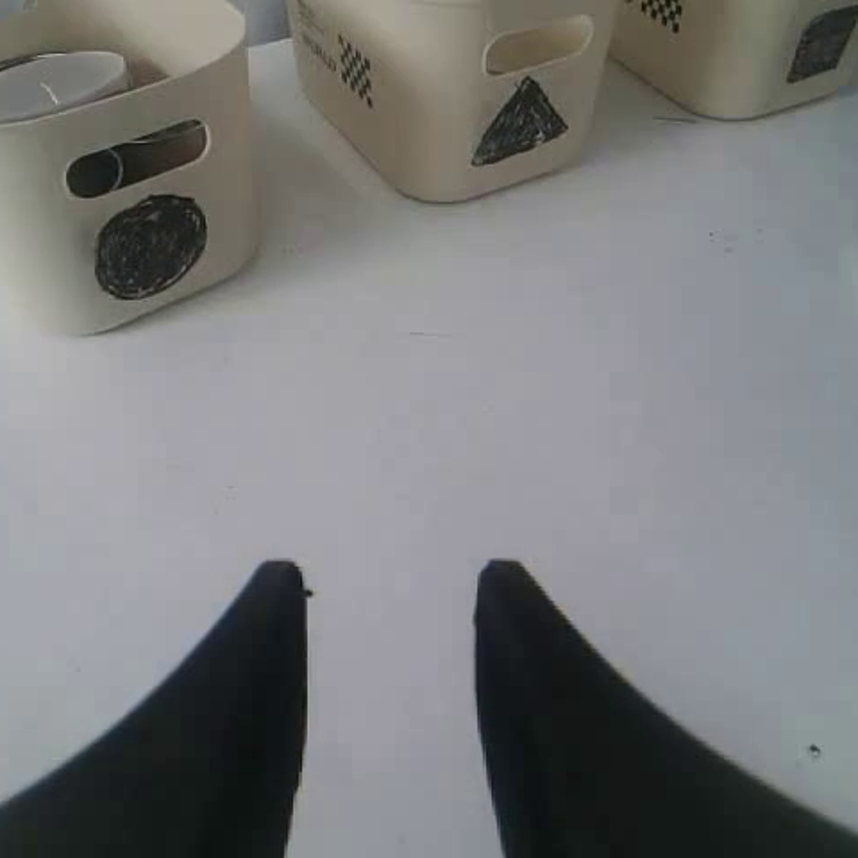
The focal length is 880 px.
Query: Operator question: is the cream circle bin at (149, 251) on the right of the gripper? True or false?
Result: false
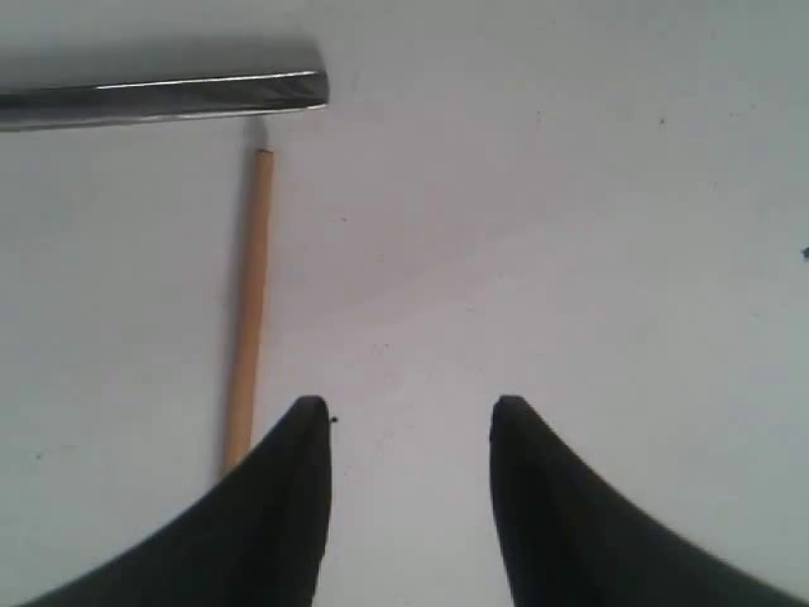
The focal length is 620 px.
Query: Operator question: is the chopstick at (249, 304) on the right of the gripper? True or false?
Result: false
